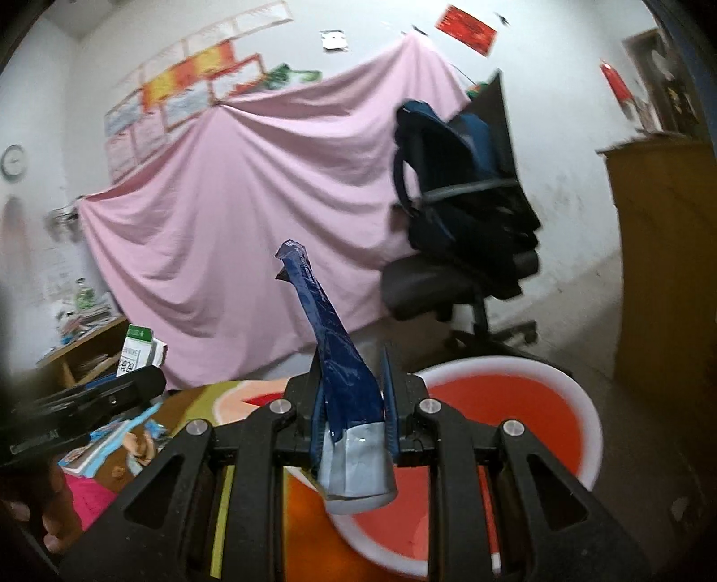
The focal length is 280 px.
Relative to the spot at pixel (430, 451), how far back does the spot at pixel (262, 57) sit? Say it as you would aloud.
thirty-three inches
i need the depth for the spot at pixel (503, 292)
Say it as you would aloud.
twenty-two inches
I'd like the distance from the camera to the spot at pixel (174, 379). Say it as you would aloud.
forty inches
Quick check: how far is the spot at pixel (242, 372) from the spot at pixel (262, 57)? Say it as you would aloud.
fifty-eight inches
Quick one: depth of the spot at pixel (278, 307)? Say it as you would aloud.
forty-four inches
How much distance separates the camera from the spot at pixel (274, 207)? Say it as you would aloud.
forty-one inches
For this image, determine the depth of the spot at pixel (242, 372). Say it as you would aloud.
forty-four inches
